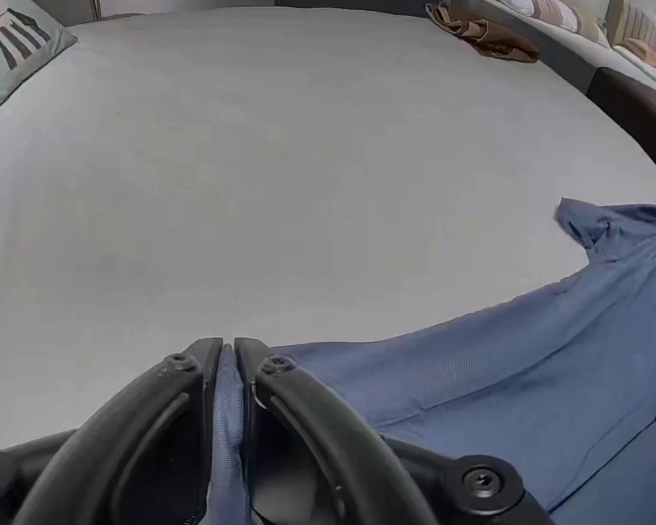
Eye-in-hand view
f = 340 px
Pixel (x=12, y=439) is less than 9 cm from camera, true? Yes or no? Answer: No.
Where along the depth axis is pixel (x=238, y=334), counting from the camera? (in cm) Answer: Maybe 23.9 cm.
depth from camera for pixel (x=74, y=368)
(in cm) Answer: Looks like 19.3 cm.
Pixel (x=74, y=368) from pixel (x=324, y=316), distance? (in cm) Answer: Around 19.1 cm, point to point.
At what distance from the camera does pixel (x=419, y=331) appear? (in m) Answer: It's 0.260 m away.
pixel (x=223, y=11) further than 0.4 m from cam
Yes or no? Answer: Yes.
